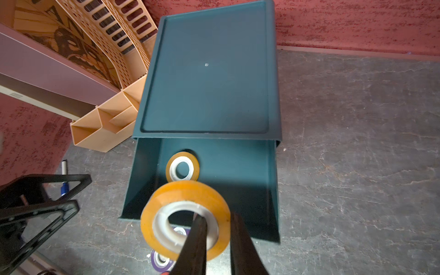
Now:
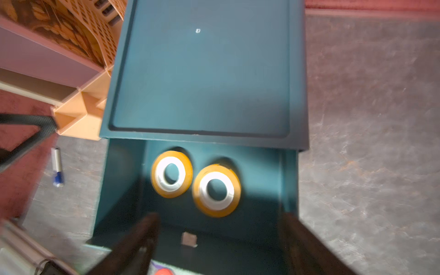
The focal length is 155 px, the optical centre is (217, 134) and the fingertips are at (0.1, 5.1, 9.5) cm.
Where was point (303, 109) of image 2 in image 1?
[277, 113]
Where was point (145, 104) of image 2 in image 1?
[168, 113]
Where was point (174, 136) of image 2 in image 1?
[191, 135]
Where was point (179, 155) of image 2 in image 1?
[188, 155]
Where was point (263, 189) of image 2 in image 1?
[255, 180]
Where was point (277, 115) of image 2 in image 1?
[261, 118]
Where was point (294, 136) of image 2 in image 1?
[272, 131]
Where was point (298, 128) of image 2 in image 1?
[275, 126]
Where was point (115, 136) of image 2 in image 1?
[145, 136]
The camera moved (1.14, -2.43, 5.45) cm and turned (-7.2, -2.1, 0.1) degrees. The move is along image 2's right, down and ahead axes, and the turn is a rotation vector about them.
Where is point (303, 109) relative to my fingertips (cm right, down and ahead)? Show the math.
In image 1: (277, 113)
Lens distortion: small
With the camera's turn undone = (277, 113) rotated by (7.2, 2.1, -0.1) degrees = (285, 92)
Shift in x = 285 - 303 = -18 px
Pixels from centre = 285 - 217 = 68 px
Depth = (focal length × move right - pixels from centre × move ahead) / shift = (155 × 1.14 - 68 × 5.45) / (-18) = (176.7 - 370.6) / (-18) = -193.9 / (-18) = 10.8 cm
Right of the camera ≈ 6.1 cm
Down from the camera ≈ -1.6 cm
Offset = (right, down, depth) - fingertips = (6.1, -1.6, 10.8) - (0.1, 5.1, 9.5) = (6.0, -6.7, 1.3) cm
Between the fingers? no
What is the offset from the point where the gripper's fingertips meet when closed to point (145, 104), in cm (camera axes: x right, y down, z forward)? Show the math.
In image 1: (168, 113)
Lens distortion: small
With the camera's turn undone = (168, 113) rotated by (7.2, 2.1, -0.1) degrees = (173, 93)
Shift in x = 173 - 145 = 28 px
Pixels from centre = 173 - 217 = -44 px
Depth = (focal length × move right - pixels from centre × move ahead) / shift = (155 × 1.14 - (-44) × 5.45) / 28 = (176.7 - (-239.8)) / 28 = 416.5 / 28 = 14.9 cm
Right of the camera ≈ -6.9 cm
Down from the camera ≈ -2.7 cm
Offset = (right, down, depth) - fingertips = (-6.9, -2.7, 14.9) - (0.1, 5.1, 9.5) = (-7.0, -7.8, 5.4) cm
Between the fingers? no
